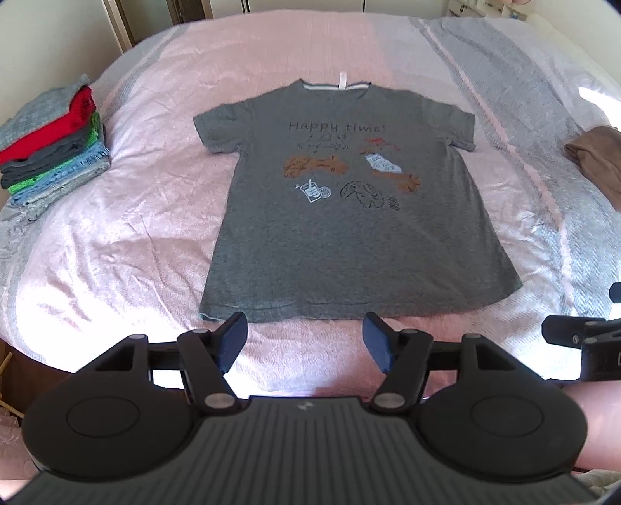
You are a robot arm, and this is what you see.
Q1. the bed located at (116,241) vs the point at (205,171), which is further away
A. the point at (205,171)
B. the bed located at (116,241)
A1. A

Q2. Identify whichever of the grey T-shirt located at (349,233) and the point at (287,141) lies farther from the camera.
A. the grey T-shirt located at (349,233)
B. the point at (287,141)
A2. B

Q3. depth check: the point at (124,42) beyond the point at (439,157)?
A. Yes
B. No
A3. A

